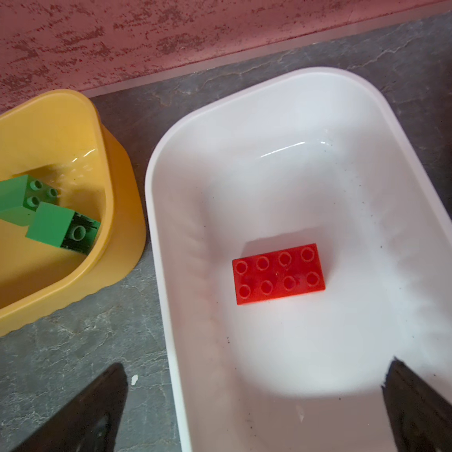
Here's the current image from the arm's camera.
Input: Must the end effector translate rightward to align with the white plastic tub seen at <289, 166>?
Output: Yes
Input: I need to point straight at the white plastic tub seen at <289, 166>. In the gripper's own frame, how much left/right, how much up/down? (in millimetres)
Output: 35 mm right, then 30 mm up
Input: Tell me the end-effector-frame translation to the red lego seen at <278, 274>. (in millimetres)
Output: 21 mm right, then 24 mm down, then 94 mm forward
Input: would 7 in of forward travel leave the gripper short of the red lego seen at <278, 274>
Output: No
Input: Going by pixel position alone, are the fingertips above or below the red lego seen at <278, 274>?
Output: Below
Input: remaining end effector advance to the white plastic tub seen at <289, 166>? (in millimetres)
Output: 166 mm
